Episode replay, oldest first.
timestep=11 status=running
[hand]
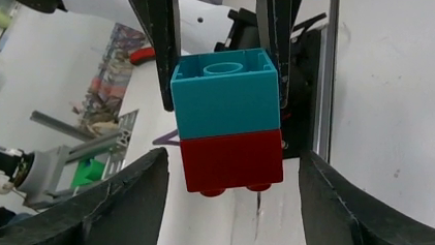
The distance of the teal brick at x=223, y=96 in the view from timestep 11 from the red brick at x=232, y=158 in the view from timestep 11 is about twenty-one millimetres.
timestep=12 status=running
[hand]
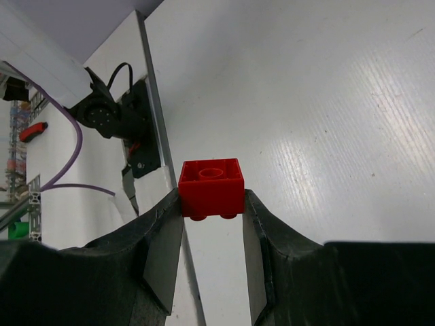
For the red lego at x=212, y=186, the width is thirty-two millimetres.
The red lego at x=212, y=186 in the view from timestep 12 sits one hundred twenty-eight millimetres from the camera.
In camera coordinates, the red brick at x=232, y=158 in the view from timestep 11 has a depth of one hundred twenty-eight millimetres.
